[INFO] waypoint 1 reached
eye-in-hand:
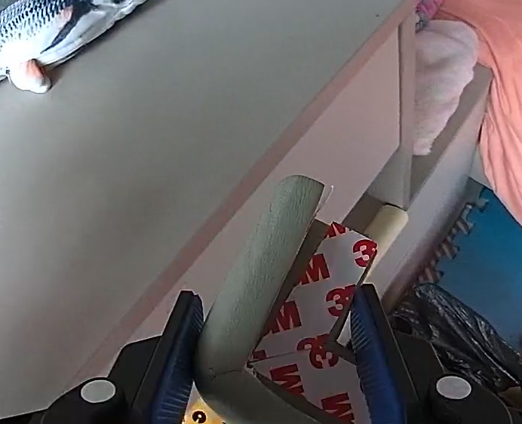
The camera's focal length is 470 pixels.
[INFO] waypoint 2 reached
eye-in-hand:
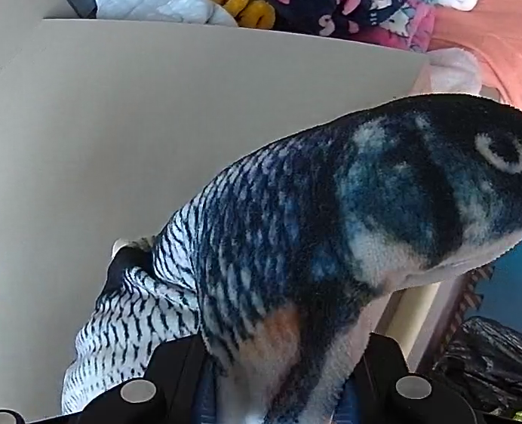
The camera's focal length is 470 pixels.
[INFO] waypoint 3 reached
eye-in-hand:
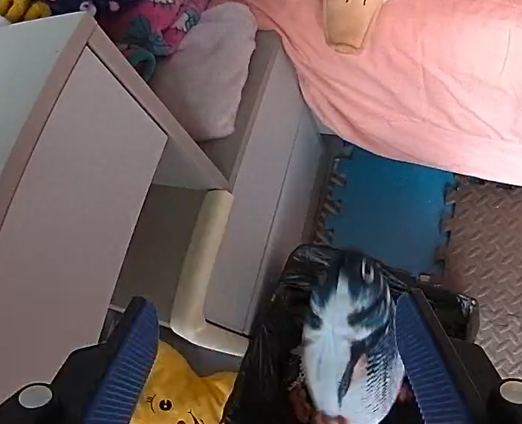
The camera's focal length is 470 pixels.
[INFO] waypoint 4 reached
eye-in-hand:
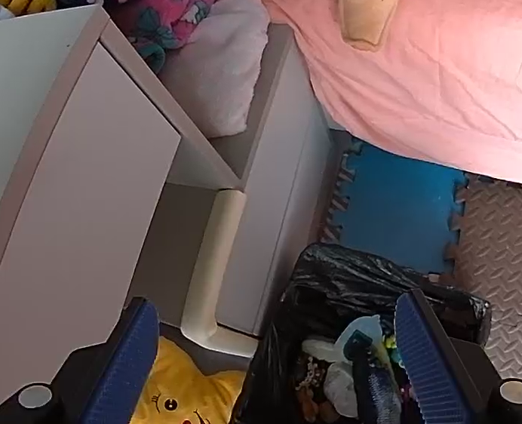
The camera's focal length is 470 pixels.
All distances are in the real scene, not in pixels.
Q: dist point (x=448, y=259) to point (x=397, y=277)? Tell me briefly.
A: I'd say 24.1 cm.
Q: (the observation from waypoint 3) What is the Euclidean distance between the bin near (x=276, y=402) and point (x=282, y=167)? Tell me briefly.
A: roughly 41.3 cm
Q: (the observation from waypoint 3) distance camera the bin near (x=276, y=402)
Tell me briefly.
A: I'd estimate 76.5 cm.
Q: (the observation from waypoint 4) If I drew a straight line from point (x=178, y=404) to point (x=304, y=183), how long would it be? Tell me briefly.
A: About 48.8 cm apart.
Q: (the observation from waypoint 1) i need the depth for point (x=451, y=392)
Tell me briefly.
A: I'd estimate 7.4 cm.
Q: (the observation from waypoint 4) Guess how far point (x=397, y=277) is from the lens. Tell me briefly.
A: Roughly 69.7 cm from the viewpoint.
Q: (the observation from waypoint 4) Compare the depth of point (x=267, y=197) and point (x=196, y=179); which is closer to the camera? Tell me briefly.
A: Point (x=196, y=179) is in front.
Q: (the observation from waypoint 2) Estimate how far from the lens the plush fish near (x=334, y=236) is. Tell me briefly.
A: I'd estimate 8.8 cm.
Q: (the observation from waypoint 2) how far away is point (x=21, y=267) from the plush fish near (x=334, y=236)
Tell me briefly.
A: 29.4 cm
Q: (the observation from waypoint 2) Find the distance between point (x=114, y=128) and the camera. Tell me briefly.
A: It's roughly 34.0 cm from the lens.
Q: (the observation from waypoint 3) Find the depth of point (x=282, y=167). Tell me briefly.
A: Looks like 78.5 cm.
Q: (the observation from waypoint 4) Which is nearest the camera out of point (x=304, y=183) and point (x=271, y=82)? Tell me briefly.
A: Point (x=271, y=82) is closest.
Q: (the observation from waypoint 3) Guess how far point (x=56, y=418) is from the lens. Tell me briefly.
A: 7.3 cm, roughly.
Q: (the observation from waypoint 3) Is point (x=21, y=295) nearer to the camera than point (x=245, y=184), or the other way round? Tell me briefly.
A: The closer one is point (x=21, y=295).
